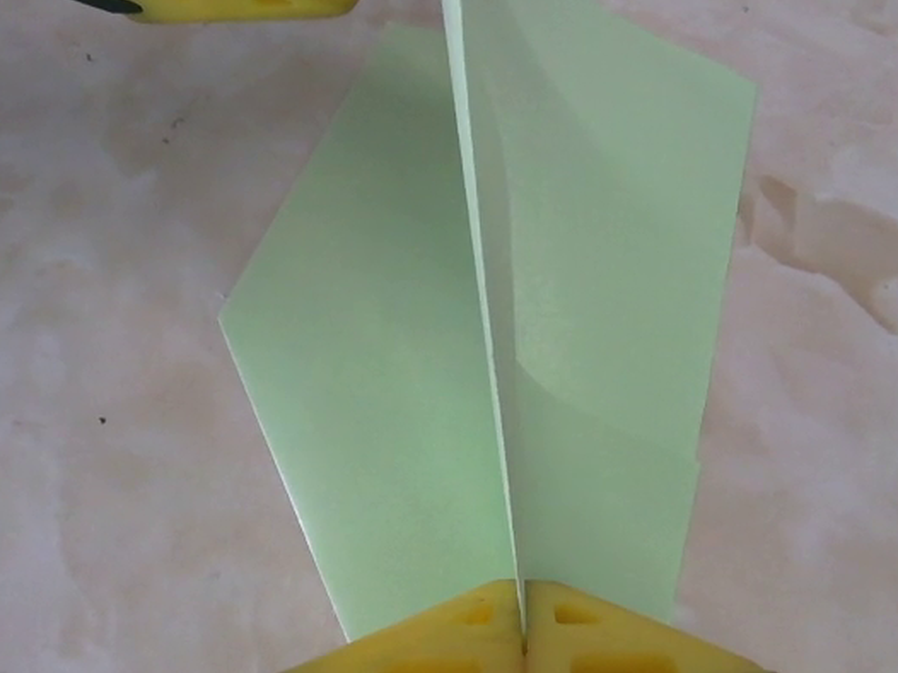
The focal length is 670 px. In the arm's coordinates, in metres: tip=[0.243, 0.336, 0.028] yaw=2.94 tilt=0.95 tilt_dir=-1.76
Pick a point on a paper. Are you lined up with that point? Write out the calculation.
Paper: at (470, 321)
Going straight down, the gripper lands at: (522, 634)
Gap right in the image ≈ -0.010 m
Gap up in the image ≈ 0.059 m
Image right, in the arm's axes = (cos(yaw), sin(yaw)) = (cos(2.94), sin(2.94)) = (-0.980, 0.200)
Image up, in the arm's axes = (-sin(yaw), cos(yaw)) = (-0.200, -0.980)
Move = gap right · image right + gap up · image up = -0.010 · (-0.980, 0.200) + 0.059 · (-0.200, -0.980) = (-0.002, -0.060) m
New position = tip + move = (0.243, 0.336) + (-0.002, -0.060) = (0.241, 0.276) m
Length of the move = √((-0.002)² + (-0.060)²) = 0.060 m
Lined up (within 0.02 m)? 0.060 ≥ 0.02, so no
